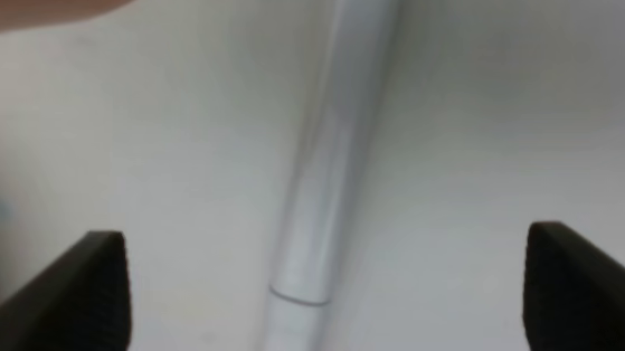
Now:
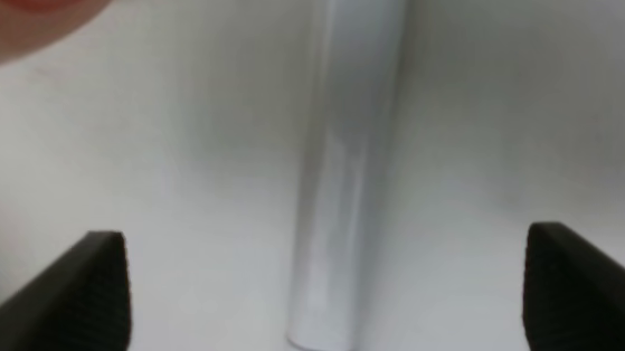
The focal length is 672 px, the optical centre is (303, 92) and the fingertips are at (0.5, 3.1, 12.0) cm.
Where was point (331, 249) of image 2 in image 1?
[315, 215]
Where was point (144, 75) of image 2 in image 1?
[171, 51]
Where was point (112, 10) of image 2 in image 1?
out of view
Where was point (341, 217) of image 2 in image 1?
[327, 185]
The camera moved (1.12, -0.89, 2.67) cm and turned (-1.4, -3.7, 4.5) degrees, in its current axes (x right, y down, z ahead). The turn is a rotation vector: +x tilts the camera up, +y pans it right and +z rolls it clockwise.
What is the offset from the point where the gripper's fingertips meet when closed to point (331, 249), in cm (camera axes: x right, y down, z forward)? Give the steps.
Same point in image 1: (315, 215)
Lens distortion: small
Corrected for the turn = (315, 215) rotated by (1.4, 3.7, -4.5) degrees = (367, 196)
Shift in y = 196 - 249 = -53 px
Pixels from centre = 196 - 92 = 104 px
Depth = (focal length * move down - pixels from centre * move ahead) / shift = (672 * (-0.89) - 104 * 2.67) / (-53) = (-598.08 - 277.68) / (-53) = -875.76 / (-53) = 16.5 cm
Right of the camera = (x - centre x) * depth / focal length = (331 - 303) * 16.5 / 672 = 0.7 cm
Down from the camera = (y - centre y) * depth / focal length = (249 - 92) * 16.5 / 672 = 3.9 cm
From the fingertips = (right, down, depth) - fingertips = (0.7, 3.9, 16.5) - (0.5, 3.1, 12.0) = (0.2, 0.8, 4.5) cm
Between the fingers? no
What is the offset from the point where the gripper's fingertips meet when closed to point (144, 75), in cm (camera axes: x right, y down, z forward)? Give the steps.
Same point in image 1: (171, 51)
Lens distortion: small
Corrected for the turn = (171, 51) rotated by (1.4, 3.7, -4.5) degrees = (212, 44)
Shift in x = 212 - 144 = 68 px
Pixels from centre = 212 - 303 = -91 px
Depth = (focal length * move right - pixels from centre * move ahead) / shift = (672 * 1.12 - (-91) * 2.67) / 68 = (752.64 - (-242.97)) / 68 = 995.61 / 68 = 14.6 cm
Right of the camera = (x - centre x) * depth / focal length = (144 - 303) * 14.6 / 672 = -3.5 cm
Down from the camera = (y - centre y) * depth / focal length = (75 - 92) * 14.6 / 672 = -0.4 cm
From the fingertips = (right, down, depth) - fingertips = (-3.5, -0.4, 14.6) - (0.5, 3.1, 12.0) = (-4.0, -3.5, 2.6) cm
Between the fingers? no
